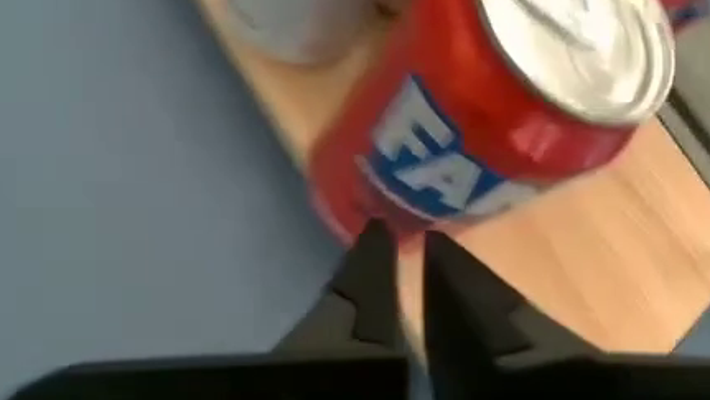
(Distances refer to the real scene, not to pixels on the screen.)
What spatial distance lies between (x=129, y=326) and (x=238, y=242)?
0.058 metres

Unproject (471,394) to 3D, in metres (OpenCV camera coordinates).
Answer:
(0.015, 0.024, 0.068)

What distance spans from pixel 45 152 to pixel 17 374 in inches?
3.79

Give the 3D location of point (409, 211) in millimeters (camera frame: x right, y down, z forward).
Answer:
(17, 3, 166)

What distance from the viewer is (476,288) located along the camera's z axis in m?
0.077

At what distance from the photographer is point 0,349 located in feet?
0.697

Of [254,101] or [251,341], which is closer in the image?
[251,341]

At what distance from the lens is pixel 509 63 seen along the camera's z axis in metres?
0.116

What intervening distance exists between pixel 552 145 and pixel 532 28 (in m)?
0.028

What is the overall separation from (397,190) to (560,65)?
2.37 inches

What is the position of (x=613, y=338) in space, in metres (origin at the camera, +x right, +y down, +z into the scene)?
(0.118, 0.063, 0.246)

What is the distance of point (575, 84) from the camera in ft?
0.392

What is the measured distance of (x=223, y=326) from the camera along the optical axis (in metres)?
0.240

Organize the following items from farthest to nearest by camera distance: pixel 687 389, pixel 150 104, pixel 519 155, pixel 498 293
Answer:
pixel 150 104
pixel 519 155
pixel 498 293
pixel 687 389

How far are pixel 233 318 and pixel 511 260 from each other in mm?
129

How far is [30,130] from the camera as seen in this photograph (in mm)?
246

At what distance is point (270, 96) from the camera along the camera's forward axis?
0.759ft

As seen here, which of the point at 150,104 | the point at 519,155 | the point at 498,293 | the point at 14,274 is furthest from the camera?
the point at 150,104

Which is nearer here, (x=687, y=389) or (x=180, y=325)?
(x=687, y=389)

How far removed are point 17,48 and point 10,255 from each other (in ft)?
0.349

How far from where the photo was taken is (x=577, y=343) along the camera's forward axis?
0.207 feet

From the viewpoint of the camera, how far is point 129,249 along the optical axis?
24.0cm

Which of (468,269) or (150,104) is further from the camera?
(150,104)
